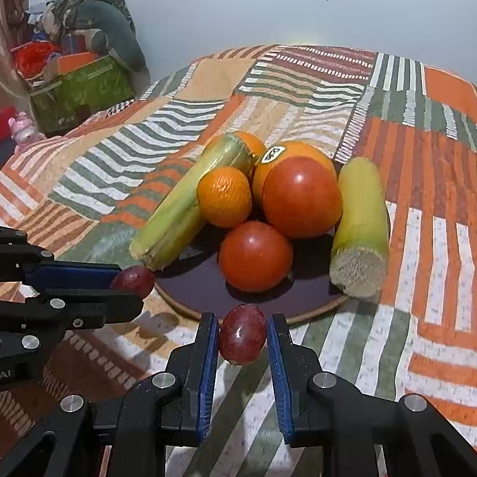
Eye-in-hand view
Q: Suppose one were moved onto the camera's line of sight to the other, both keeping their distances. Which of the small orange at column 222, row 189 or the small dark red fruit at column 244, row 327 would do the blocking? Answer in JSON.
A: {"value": "the small dark red fruit"}
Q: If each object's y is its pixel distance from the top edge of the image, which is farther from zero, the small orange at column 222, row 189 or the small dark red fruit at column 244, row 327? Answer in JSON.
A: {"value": "the small dark red fruit"}
